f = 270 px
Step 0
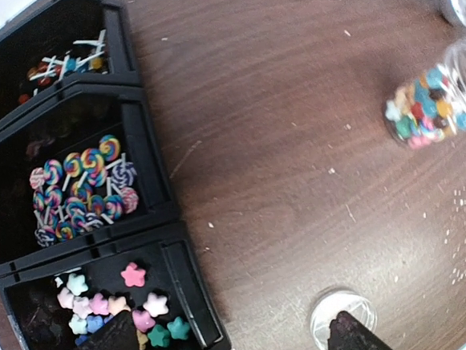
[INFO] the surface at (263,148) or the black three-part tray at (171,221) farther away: surface at (263,148)
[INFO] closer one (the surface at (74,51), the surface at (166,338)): surface at (166,338)
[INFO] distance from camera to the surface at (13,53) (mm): 212
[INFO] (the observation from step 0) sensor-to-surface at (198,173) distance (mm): 245
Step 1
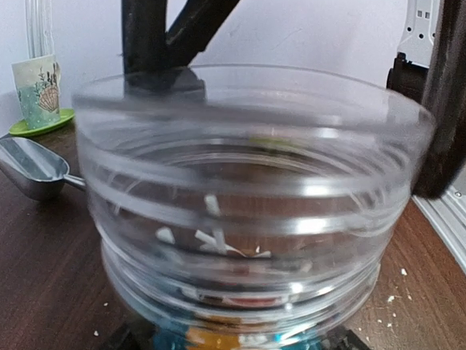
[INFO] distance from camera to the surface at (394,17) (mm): 459
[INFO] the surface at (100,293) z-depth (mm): 148
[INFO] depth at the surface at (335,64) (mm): 523
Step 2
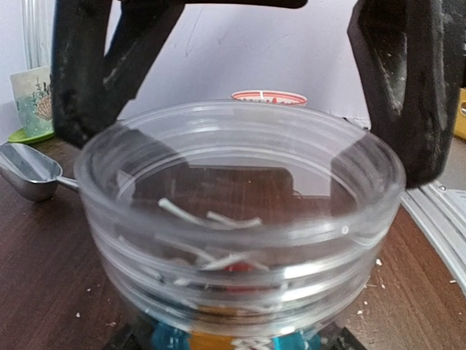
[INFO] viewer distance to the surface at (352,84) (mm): 558
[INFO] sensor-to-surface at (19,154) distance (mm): 253
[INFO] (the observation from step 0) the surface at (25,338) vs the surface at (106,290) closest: surface at (25,338)
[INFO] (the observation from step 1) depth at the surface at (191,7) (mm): 71
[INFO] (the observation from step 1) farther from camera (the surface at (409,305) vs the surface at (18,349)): surface at (409,305)
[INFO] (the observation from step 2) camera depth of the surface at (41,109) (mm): 427
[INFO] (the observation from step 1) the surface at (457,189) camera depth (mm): 285
